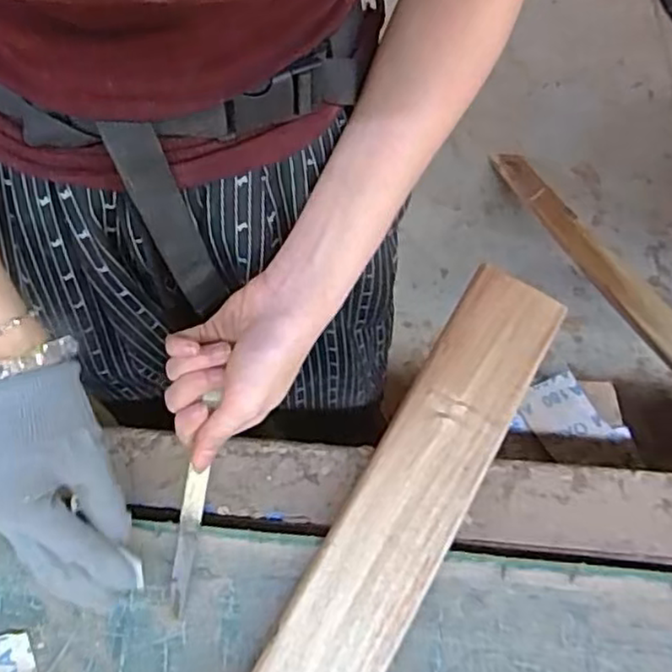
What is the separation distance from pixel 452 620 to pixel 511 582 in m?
0.04

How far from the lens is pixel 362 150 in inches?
13.31

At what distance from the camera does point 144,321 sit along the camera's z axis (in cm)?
44.8

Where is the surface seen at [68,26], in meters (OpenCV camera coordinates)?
(-0.105, -0.121, 0.231)

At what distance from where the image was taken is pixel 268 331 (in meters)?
0.35

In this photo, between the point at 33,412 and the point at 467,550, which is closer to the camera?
the point at 33,412

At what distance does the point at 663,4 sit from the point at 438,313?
902 mm

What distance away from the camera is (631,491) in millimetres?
465

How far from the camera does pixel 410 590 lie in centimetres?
39.2

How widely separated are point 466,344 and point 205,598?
21.6cm

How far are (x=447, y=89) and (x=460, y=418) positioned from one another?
192mm

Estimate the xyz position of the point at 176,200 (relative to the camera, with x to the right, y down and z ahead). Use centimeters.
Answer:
(-8.3, -7.0, 32.1)

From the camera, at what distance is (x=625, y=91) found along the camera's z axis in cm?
146.1

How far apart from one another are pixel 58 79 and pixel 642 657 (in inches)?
16.77

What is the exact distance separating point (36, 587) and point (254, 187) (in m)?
0.26

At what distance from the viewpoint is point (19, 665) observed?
38.1 centimetres

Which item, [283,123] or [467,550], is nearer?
[283,123]

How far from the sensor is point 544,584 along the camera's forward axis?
0.42 m

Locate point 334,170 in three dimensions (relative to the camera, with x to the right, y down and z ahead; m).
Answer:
(-0.004, -0.091, 0.350)

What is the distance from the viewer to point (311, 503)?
438mm
